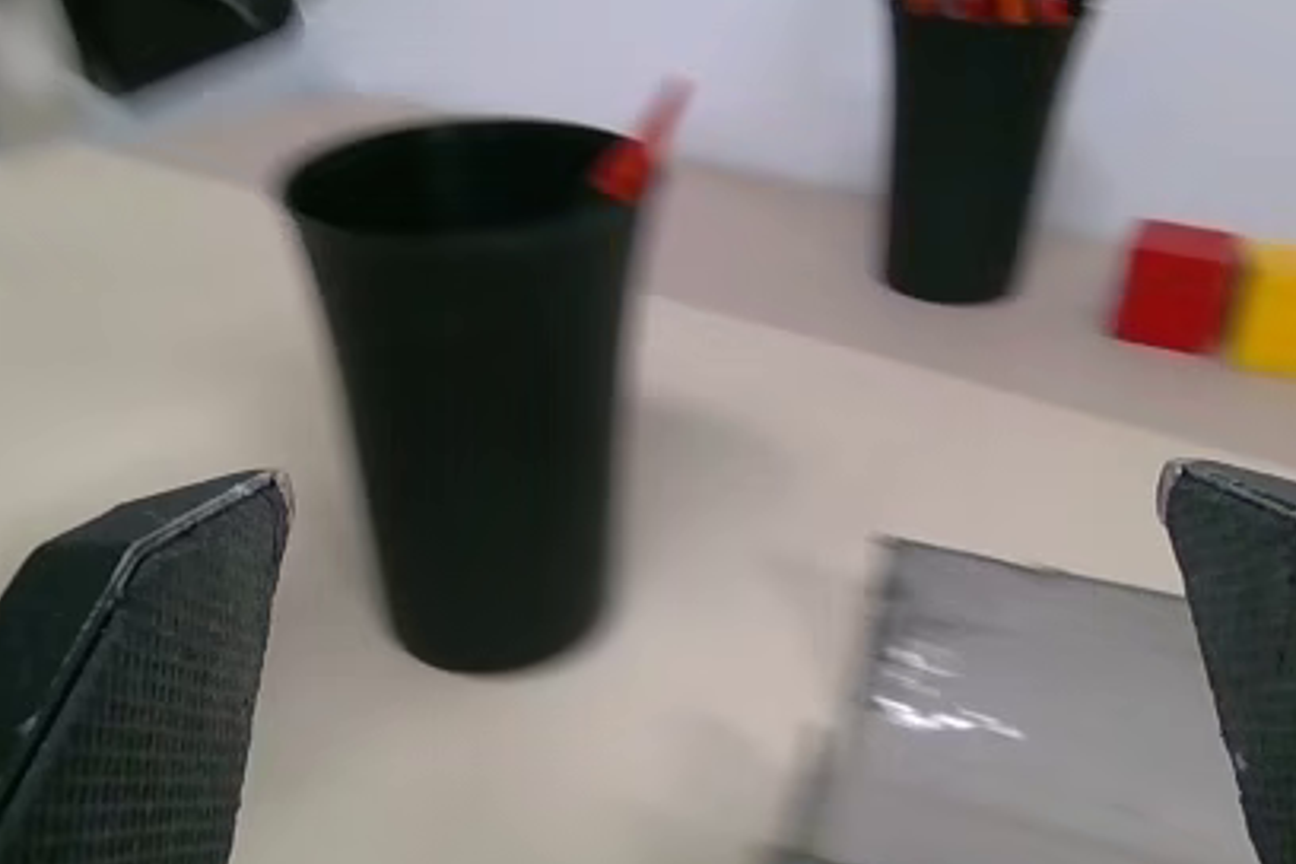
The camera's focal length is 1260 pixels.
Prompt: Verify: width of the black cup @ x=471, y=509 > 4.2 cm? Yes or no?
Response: yes

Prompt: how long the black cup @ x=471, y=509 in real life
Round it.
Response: roughly 13 cm

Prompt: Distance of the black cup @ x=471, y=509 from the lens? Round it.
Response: roughly 27 cm

